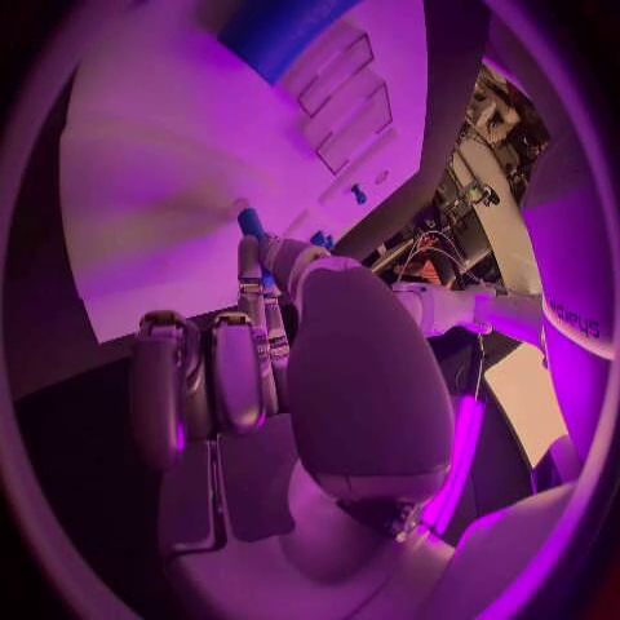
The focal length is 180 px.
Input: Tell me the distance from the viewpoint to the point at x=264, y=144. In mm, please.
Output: 101
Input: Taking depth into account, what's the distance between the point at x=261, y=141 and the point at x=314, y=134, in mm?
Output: 38
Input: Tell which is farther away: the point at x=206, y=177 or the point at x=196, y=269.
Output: point at x=196, y=269
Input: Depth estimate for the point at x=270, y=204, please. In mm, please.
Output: 159
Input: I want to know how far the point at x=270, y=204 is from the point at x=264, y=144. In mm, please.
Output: 60
